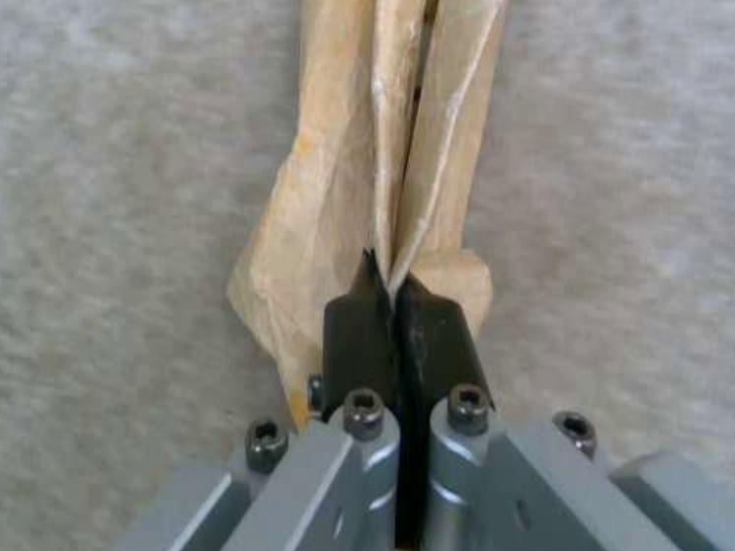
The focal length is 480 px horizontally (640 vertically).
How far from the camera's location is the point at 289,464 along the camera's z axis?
76 mm

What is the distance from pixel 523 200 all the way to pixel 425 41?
0.06 meters

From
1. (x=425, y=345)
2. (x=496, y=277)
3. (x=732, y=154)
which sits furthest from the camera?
(x=732, y=154)

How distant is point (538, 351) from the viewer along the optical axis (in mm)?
163

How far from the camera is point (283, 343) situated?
0.13m

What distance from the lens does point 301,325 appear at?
0.415ft

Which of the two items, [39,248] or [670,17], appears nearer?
[39,248]

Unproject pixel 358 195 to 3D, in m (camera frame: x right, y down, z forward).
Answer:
(-0.003, -0.016, 0.132)

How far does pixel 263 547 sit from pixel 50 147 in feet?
0.40

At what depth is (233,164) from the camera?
5.89 inches

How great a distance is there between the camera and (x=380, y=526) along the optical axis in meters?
0.09

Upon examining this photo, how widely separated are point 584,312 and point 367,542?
111 mm

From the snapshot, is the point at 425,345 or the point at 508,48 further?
the point at 508,48

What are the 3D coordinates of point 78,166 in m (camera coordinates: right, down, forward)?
(-0.086, -0.024, 0.139)

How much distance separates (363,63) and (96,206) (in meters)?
0.08

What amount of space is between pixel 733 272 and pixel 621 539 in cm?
16.5

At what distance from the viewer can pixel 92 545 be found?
12.3cm

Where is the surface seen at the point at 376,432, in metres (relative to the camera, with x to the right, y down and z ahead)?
(0.002, 0.022, 0.090)

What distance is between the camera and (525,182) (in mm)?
173

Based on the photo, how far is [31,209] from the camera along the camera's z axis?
0.13 meters

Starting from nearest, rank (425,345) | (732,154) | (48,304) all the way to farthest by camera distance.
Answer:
1. (425,345)
2. (48,304)
3. (732,154)

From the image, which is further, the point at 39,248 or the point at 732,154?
the point at 732,154

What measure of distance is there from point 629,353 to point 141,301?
6.30 inches
